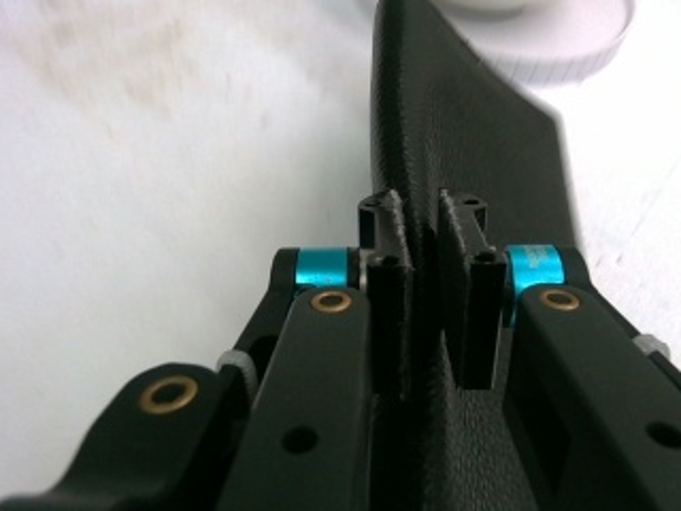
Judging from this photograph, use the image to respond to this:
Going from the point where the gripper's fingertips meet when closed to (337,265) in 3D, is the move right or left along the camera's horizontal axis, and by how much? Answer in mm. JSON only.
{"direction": "left", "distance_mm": 19}

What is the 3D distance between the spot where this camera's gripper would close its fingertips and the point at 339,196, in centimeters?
8.4

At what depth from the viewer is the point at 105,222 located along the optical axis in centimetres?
17.6

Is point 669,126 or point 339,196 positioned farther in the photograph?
point 669,126

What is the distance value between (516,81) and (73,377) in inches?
8.98

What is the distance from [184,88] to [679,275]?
0.748 ft

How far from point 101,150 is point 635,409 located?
0.203 metres

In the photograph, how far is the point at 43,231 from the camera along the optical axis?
173 millimetres

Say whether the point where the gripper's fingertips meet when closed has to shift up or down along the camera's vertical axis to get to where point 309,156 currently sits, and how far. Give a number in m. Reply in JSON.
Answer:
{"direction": "up", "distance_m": 0.048}

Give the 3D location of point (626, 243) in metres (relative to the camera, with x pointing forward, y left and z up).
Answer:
(0.182, -0.119, 0.005)

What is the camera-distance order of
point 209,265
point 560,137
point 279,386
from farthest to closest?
1. point 560,137
2. point 209,265
3. point 279,386

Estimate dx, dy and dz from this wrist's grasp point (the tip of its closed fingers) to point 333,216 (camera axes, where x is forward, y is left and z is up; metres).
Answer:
(0.071, 0.021, 0.022)

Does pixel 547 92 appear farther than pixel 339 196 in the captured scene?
Yes

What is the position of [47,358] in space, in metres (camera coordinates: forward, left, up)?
(0.149, 0.089, -0.032)

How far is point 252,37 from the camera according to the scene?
238mm

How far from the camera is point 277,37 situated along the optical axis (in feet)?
0.786

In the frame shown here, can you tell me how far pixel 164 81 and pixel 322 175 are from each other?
0.293 ft

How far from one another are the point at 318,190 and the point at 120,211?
74 mm

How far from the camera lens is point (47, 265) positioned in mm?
166

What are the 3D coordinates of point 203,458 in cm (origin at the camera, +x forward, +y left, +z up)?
(5.5, 1.6, -2.4)

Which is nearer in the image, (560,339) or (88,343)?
(560,339)

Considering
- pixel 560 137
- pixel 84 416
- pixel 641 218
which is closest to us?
pixel 84 416

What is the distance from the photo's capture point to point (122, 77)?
0.217 metres

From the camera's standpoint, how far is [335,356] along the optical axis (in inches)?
2.56

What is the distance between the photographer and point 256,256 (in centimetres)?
17.1

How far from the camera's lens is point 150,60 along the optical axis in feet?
0.736

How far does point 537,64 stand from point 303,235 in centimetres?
15.2
